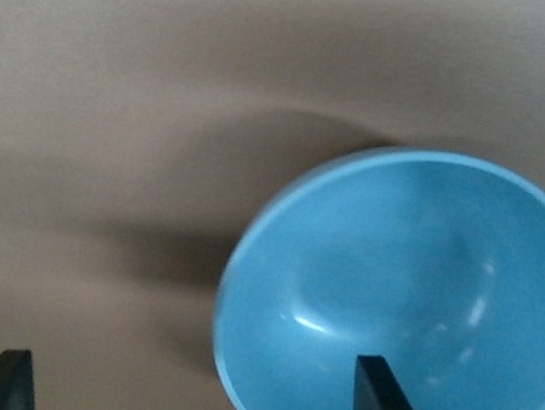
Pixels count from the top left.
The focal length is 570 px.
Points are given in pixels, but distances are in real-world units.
distance from the spot at pixel <248, 148> to the spot at pixel <13, 353>? A rough figure will do. Tell me briefly. About 125 mm.
please estimate depth for the spot at pixel <323, 362>
A rough figure will do. Tell me briefly. Around 259 mm.
How far away from the viewer does the spot at pixel <237, 16> sit? A rough figure will do. Answer in a sentence. I'd estimate 218 mm.
The spot at pixel <13, 353> vs the spot at pixel <248, 148>, which is nearer the lens? Answer in a sentence. The spot at pixel <13, 353> is the nearer one.
